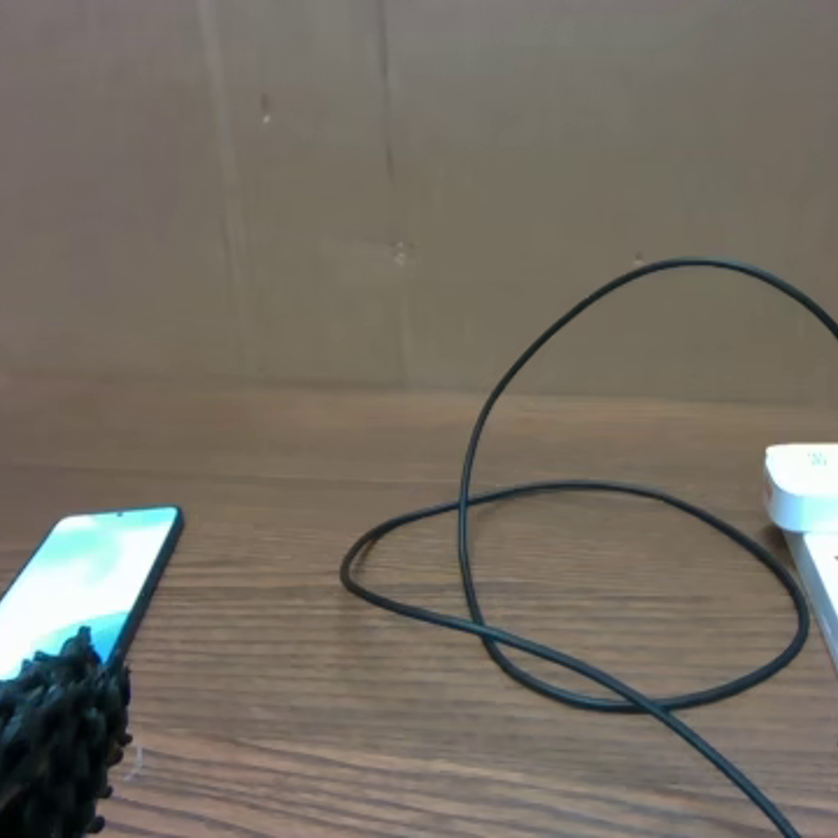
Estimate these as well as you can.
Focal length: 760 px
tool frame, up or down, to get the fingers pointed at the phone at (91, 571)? Down.
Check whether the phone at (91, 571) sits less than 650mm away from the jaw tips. Yes.
